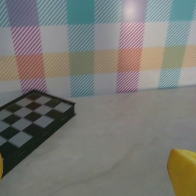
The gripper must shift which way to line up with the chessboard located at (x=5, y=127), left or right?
left
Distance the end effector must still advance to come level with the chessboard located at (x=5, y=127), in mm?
310 mm
